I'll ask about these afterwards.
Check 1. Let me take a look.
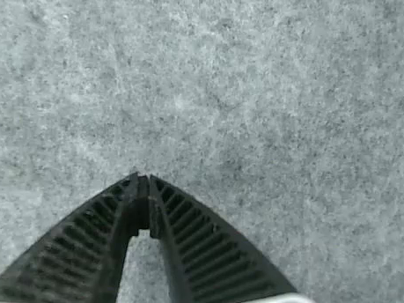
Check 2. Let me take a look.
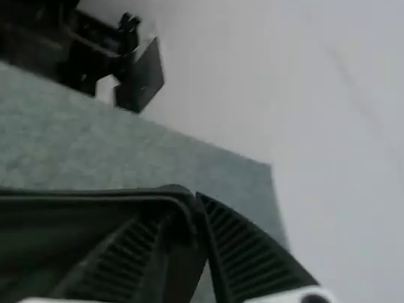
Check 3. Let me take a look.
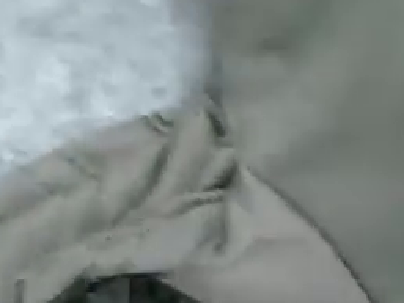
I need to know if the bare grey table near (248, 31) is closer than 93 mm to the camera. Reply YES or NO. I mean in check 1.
NO
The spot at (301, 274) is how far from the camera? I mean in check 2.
Approximately 86 mm.
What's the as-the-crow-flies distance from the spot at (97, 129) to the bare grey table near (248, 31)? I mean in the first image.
Just about 70 mm.
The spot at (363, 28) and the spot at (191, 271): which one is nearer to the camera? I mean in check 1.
The spot at (191, 271) is closest.
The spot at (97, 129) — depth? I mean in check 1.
It's roughly 148 mm from the lens.
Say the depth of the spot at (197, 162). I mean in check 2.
I'd say 580 mm.
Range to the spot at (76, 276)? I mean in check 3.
Roughly 129 mm.
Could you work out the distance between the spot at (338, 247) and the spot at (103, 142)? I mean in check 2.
It's about 350 mm.
